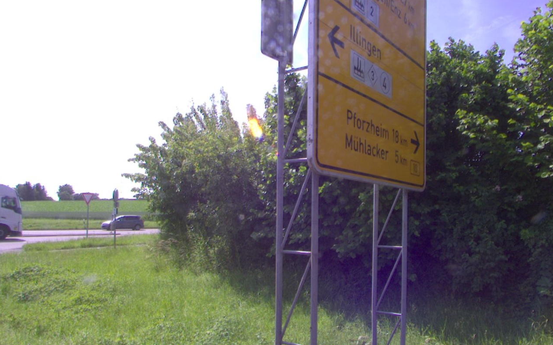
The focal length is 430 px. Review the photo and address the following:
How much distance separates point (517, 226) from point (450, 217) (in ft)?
3.72

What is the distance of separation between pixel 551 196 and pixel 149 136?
12.4 meters

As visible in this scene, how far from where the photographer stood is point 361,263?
9139 millimetres

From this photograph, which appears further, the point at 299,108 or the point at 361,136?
the point at 361,136

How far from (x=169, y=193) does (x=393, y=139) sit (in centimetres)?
1053

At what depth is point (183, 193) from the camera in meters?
14.7

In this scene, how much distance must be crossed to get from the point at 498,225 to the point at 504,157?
46.4 inches

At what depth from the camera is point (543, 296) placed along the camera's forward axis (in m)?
6.25

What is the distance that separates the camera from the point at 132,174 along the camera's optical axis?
16.0 meters

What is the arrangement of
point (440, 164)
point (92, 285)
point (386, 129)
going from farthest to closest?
point (92, 285) → point (440, 164) → point (386, 129)

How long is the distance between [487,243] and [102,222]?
5364cm

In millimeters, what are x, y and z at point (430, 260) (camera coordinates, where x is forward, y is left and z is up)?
(8504, -3183, -1731)

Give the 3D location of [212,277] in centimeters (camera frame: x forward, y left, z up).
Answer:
(1027, 154, -245)

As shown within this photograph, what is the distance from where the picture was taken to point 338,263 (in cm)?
937

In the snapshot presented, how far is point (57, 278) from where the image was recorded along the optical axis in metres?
10.5

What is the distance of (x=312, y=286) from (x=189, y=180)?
7105 millimetres

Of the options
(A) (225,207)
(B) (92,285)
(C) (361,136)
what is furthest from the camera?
(A) (225,207)

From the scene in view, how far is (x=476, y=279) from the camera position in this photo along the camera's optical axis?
645cm

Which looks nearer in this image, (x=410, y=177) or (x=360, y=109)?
(x=360, y=109)

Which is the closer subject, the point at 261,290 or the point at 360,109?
the point at 360,109

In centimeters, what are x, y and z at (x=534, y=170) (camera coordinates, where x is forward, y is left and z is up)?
(690, -431, 4)

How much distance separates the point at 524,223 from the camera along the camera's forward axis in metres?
6.99

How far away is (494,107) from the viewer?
290 inches
